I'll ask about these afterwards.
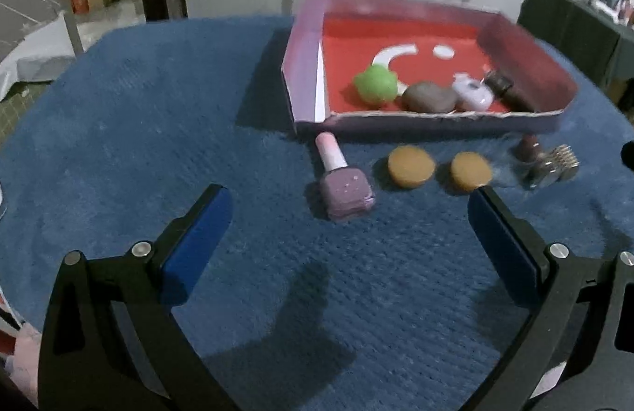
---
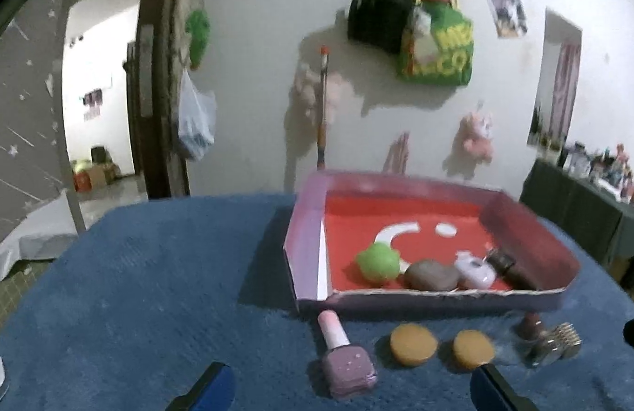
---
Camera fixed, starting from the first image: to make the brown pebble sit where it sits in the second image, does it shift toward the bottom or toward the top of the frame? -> Toward the bottom
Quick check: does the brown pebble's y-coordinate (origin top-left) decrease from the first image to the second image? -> No
